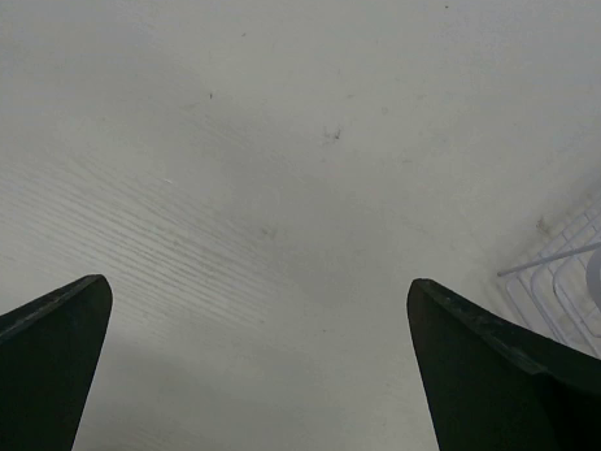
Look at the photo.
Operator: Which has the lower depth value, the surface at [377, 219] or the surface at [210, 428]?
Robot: the surface at [210, 428]
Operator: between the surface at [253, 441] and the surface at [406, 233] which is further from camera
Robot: the surface at [406, 233]
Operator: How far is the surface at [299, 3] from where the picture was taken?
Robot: 0.381 m
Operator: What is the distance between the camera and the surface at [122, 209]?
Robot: 0.315 m
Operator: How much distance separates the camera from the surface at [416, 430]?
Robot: 0.358 m
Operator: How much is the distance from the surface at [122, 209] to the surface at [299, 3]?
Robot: 0.203 m
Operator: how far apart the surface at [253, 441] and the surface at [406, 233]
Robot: 0.181 m
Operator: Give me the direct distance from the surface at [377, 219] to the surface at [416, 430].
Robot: 0.152 m
